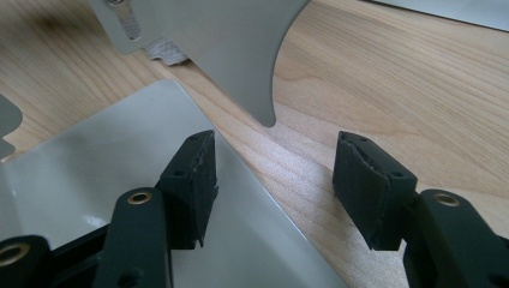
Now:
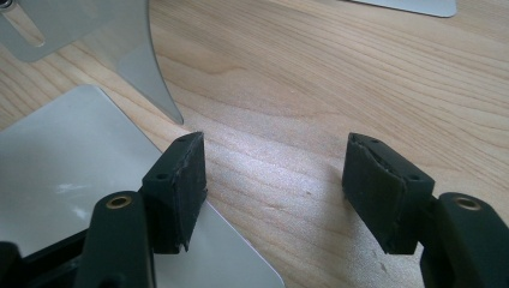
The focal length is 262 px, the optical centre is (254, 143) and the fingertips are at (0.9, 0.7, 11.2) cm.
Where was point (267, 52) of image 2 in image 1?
[343, 64]
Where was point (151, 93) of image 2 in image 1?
[232, 90]
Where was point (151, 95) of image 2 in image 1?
[231, 93]
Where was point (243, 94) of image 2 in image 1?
[318, 104]
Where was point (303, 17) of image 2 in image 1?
[381, 31]
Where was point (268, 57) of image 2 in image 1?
[344, 68]
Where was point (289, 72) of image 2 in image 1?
[366, 86]
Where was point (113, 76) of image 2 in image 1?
[192, 73]
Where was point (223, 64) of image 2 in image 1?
[299, 71]
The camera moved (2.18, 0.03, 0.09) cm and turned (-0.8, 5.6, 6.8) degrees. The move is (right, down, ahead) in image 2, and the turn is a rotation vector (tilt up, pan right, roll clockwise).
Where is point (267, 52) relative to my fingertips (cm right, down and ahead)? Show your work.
In image 1: (343, 64)
Lens distortion: small
Corrected for the turn = (343, 64) rotated by (0.8, -5.6, -6.8) degrees = (306, 54)
Disparity in x = 306 - 267 = 39 px
Pixels from centre = 306 - 254 = 52 px
Depth = (focal length · move right - pixels from centre · move ahead) / disparity = (262 · 2.18 - 52 · 0.09) / 39 = (571.16 - 4.68) / 39 = 566.48 / 39 = 14.5 cm
Right of the camera = (x - centre x) · depth / focal length = (267 - 254) · 14.5 / 262 = 0.7 cm
Down from the camera = (y - centre y) · depth / focal length = (52 - 143) · 14.5 / 262 = -5.0 cm
Offset = (right, down, depth) - fingertips = (0.7, -5.0, 14.5) - (0.9, 0.7, 11.2) = (-0.2, -5.7, 3.3) cm
Would closing now pinch that exact spot? no
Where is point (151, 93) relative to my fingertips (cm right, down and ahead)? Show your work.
In image 1: (232, 90)
Lens distortion: small
Corrected for the turn = (232, 90) rotated by (0.8, -5.6, -6.8) degrees = (199, 90)
Disparity in x = 199 - 151 = 48 px
Pixels from centre = 199 - 254 = -55 px
Depth = (focal length · move right - pixels from centre · move ahead) / disparity = (262 · 2.18 - (-55) · 0.09) / 48 = (571.16 - (-4.95)) / 48 = 576.11 / 48 = 12.0 cm
Right of the camera = (x - centre x) · depth / focal length = (151 - 254) · 12.0 / 262 = -4.7 cm
Down from the camera = (y - centre y) · depth / focal length = (93 - 143) · 12.0 / 262 = -2.3 cm
Offset = (right, down, depth) - fingertips = (-4.7, -2.3, 12.0) - (0.9, 0.7, 11.2) = (-5.6, -3.0, 0.8) cm
Would closing now pinch that exact spot? no
